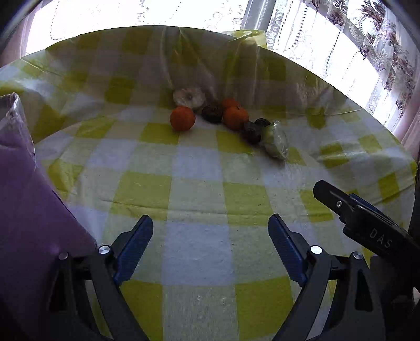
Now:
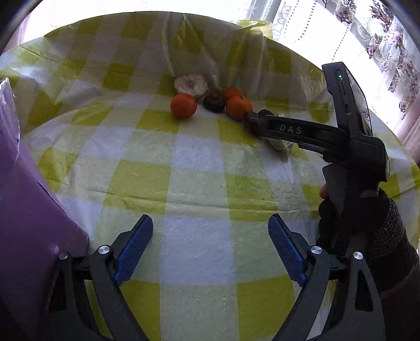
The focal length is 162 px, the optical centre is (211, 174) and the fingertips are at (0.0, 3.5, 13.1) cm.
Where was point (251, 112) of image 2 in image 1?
[248, 121]
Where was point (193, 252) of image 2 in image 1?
[193, 255]
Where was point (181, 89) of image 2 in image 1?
[180, 102]
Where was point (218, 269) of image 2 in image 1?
[218, 270]
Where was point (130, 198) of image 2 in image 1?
[135, 207]
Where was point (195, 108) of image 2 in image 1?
[194, 120]
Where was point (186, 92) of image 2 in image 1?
[184, 105]
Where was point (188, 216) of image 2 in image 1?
[189, 221]
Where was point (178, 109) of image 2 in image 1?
[177, 122]
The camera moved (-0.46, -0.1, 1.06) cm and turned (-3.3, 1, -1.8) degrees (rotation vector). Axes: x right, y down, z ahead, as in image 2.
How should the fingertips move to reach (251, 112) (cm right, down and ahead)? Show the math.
In image 1: (248, 121)
Lens distortion: small
Corrected for the turn = (248, 121) rotated by (3.3, -1, 1.8) degrees = (248, 112)
Shift in x = 248 - 251 = -3 px, too small to triangulate
Depth by eye: about 24.2 cm
Right of the camera: about 6.5 cm
Down from the camera: about -10.0 cm
Offset = (right, down, depth) - fingertips = (6.5, -10.0, 24.2) - (0.0, 3.5, 13.1) = (6.5, -13.5, 11.1) cm
Between the fingers? no
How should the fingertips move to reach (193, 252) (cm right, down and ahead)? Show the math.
In image 1: (193, 255)
Lens distortion: small
Corrected for the turn = (193, 255) rotated by (3.3, -1, 1.8) degrees = (188, 243)
Shift in y = 243 - 252 = -9 px, too small to triangulate
Depth by eye: about 11.5 cm
Right of the camera: about -1.4 cm
Down from the camera: about 6.1 cm
Offset = (right, down, depth) - fingertips = (-1.4, 6.1, 11.5) - (0.0, 3.5, 13.1) = (-1.4, 2.6, -1.6) cm
Between the fingers? no
